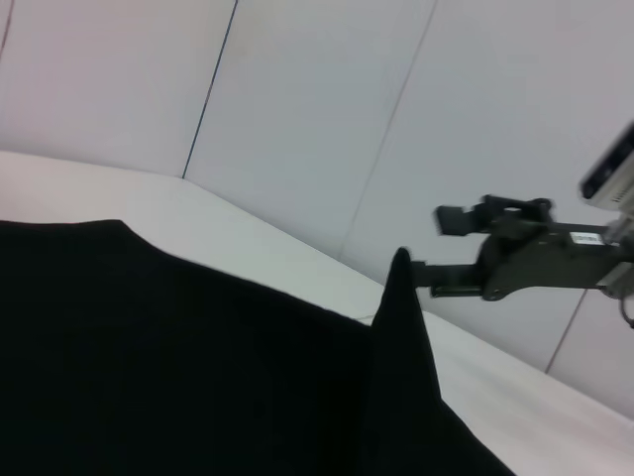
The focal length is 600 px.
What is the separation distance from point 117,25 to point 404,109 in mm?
456

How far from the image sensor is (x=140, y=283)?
57.7cm

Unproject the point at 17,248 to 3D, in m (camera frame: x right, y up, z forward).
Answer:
(-0.270, -0.007, 0.561)

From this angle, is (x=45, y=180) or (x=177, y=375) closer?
(x=177, y=375)

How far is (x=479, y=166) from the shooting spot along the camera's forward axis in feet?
2.83

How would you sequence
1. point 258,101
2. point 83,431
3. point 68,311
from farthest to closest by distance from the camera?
point 258,101, point 68,311, point 83,431

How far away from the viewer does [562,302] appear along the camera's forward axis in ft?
2.66

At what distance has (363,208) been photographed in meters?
0.97

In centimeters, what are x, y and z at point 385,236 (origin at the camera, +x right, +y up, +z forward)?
(11.9, 0.8, 94.8)

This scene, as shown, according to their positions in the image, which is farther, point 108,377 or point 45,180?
point 45,180

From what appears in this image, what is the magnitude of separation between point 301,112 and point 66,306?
61.6cm

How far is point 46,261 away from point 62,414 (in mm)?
230

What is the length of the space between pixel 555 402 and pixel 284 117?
0.61 meters

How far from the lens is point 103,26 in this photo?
91.5 cm

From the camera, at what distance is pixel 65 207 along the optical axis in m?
0.74

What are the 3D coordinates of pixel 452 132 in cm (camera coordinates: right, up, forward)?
(20.7, 15.9, 88.3)

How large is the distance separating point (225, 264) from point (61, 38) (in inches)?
16.91

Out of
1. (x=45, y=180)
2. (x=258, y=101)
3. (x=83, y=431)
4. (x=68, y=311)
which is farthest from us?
(x=258, y=101)

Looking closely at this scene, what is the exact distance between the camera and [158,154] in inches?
42.37

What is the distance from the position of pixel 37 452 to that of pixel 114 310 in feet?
0.63

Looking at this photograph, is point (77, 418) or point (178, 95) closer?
point (77, 418)

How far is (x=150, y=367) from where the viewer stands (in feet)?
1.46

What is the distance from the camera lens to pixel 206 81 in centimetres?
108.0
